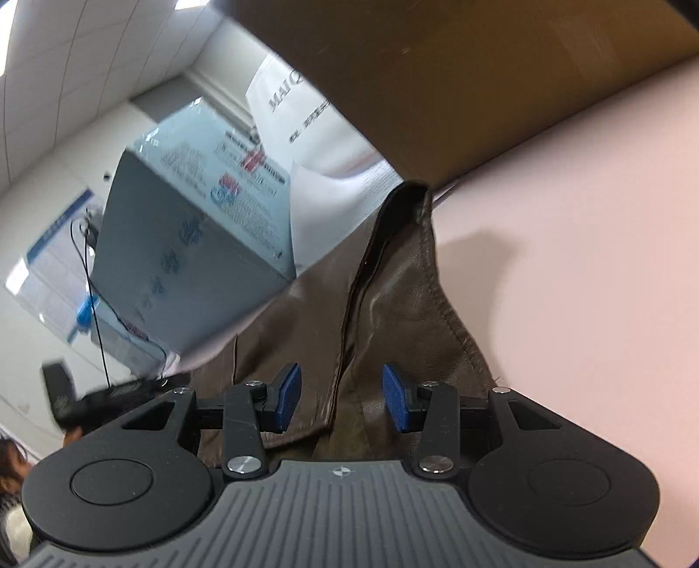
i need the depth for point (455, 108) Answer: 22 centimeters.
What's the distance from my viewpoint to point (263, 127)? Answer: 56 centimeters.
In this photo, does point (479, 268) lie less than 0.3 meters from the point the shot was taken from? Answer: Yep.
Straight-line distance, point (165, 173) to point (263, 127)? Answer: 30 centimeters.
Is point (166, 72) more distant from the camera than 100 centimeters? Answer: Yep.
